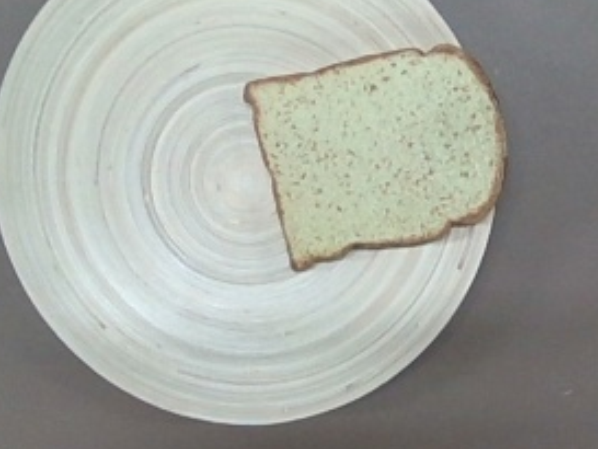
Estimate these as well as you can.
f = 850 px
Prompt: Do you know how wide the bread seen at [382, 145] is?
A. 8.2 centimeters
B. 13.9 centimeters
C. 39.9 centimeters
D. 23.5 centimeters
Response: B

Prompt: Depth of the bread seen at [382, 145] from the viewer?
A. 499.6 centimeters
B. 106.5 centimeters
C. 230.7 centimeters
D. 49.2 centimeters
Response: D

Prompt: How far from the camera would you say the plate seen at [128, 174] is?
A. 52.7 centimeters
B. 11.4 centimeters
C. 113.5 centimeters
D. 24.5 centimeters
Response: A

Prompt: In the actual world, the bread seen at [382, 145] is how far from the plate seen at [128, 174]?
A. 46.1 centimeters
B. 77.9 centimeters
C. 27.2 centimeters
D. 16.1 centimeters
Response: D

